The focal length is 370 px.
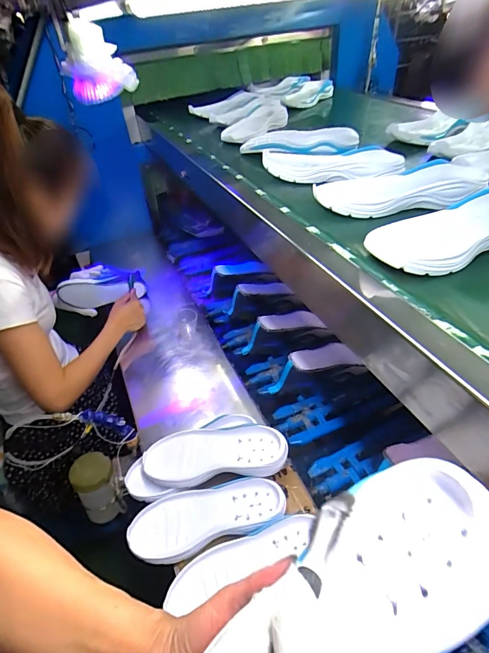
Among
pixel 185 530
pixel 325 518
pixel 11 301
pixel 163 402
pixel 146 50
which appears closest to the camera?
pixel 325 518

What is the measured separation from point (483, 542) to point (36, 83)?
1530mm

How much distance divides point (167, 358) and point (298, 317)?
1.122 feet

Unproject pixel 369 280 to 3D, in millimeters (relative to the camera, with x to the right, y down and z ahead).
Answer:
(148, -54, 440)

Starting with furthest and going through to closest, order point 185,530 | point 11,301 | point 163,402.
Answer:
point 163,402 > point 11,301 > point 185,530

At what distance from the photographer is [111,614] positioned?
27.3cm

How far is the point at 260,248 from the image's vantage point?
1.256m

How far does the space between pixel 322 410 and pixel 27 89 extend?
137.5 cm

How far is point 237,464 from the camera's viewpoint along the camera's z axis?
61.1 centimetres

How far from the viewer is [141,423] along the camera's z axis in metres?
0.791

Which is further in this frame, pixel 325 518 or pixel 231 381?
pixel 231 381

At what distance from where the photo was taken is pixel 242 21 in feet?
3.823

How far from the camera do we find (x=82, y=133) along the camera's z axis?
113.9 centimetres

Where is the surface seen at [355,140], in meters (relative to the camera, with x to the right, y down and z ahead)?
(0.218, -0.363, 0.726)

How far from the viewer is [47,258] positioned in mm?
744

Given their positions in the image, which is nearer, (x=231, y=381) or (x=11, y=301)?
(x=11, y=301)

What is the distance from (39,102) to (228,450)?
4.203ft

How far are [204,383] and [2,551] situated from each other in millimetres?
565

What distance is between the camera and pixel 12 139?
670mm

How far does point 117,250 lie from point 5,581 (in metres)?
1.254

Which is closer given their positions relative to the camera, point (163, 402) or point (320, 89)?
point (163, 402)

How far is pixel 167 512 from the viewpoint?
594 millimetres

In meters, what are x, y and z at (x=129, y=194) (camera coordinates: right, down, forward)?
(-0.460, -0.530, 1.487)
